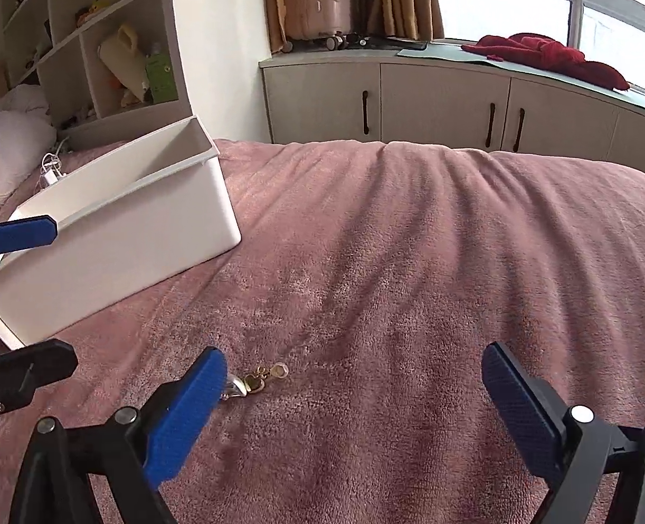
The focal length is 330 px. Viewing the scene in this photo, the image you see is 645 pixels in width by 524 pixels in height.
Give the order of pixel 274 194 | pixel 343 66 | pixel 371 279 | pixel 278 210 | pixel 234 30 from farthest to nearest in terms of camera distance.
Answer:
pixel 343 66, pixel 234 30, pixel 274 194, pixel 278 210, pixel 371 279

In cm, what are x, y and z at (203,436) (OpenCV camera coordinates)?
(-7.2, 10.2, 16.2)

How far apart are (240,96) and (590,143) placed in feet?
3.302

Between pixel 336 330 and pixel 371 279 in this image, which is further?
pixel 371 279

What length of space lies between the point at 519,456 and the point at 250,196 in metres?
0.344

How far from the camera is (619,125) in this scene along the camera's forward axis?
1.851 feet

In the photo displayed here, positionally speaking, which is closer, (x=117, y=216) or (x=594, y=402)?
(x=594, y=402)

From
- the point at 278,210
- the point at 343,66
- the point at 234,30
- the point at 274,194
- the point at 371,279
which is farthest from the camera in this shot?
the point at 343,66

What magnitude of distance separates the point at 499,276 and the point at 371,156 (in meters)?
0.255

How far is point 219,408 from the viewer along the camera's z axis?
17.8cm

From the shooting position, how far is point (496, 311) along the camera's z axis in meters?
0.185

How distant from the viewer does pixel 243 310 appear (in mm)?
237

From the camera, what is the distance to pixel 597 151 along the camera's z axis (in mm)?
644

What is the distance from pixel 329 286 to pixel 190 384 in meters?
0.159

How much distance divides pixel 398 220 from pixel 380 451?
198 millimetres

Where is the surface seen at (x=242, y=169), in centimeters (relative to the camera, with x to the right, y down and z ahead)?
(-11.2, -12.6, 42.4)

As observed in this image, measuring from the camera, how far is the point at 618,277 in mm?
174

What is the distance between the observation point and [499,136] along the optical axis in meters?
0.756

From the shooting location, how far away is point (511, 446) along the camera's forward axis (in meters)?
0.122

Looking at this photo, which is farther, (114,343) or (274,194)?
(274,194)

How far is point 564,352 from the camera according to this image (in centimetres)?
15.1

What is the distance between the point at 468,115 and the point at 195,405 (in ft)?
2.966

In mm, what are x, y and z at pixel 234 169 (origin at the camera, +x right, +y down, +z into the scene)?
(-124, -127, 425)
